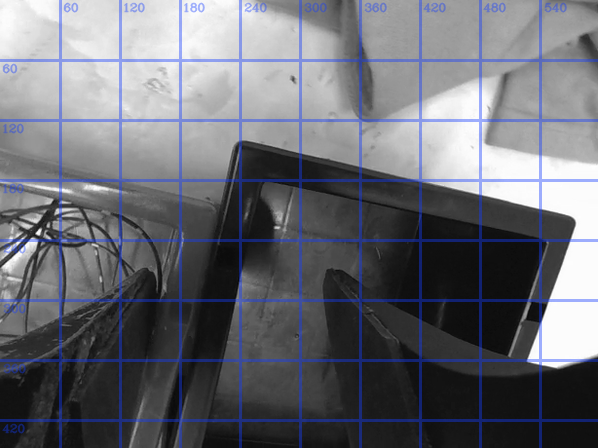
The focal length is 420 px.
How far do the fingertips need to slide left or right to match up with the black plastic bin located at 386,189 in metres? right: 0.044 metres
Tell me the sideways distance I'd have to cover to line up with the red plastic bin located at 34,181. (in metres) left: 0.054 metres
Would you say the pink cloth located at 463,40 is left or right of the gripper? right
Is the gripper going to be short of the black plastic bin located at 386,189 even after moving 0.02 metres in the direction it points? no
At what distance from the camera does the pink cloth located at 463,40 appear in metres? approx. 0.171 metres
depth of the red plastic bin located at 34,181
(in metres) approx. 0.111 metres
